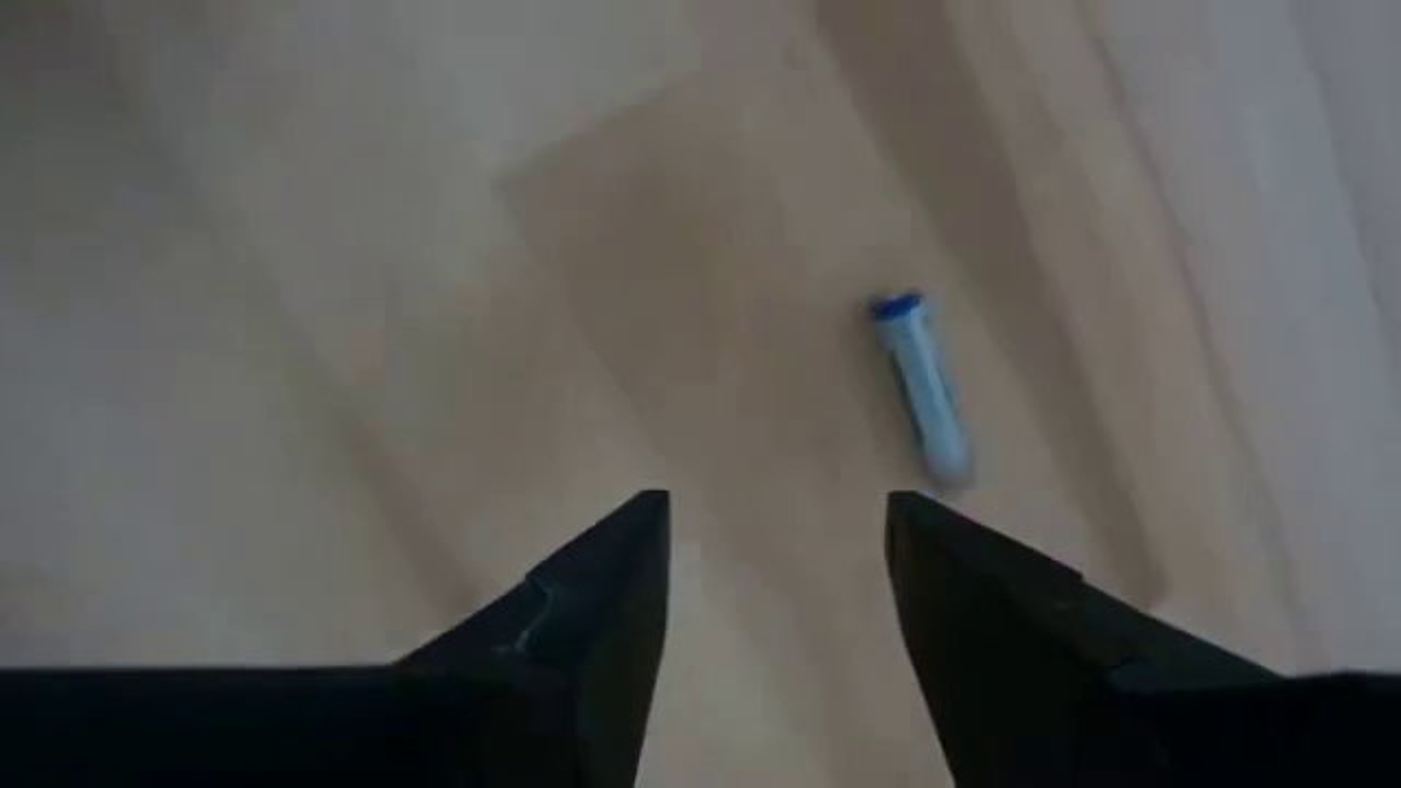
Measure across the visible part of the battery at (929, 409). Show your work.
Real size ≈ 4.6 cm
Edge pixels: (895, 294), (953, 490)
Size in the image = √((953 - 895)² + (490 - 294)²) = 204 px
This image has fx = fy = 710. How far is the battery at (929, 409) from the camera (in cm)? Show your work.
Depth = focal length · real size / size in the image = 710 · 4.6 / 204 = 16.0 cm
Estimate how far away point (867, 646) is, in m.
0.165
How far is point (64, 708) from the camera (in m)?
0.035
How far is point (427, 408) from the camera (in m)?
0.146
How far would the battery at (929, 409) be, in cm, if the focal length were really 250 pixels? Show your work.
Depth = focal length · real size / size in the image = 250 · 4.6 / 204 = 5.6 cm
